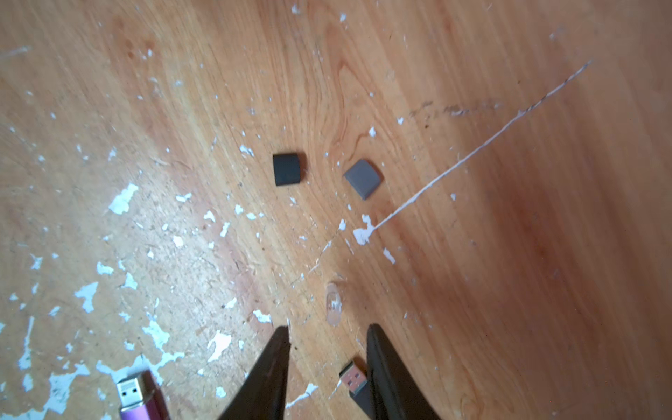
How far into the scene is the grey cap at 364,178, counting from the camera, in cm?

Roughly 14 cm.

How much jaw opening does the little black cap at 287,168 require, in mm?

It measures about 16 mm.

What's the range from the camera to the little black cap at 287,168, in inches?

Depth: 5 in.

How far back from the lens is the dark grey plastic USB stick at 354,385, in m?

The dark grey plastic USB stick at 354,385 sits about 0.14 m away.

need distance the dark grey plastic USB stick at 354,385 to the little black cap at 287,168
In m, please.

That's roughly 0.13 m.

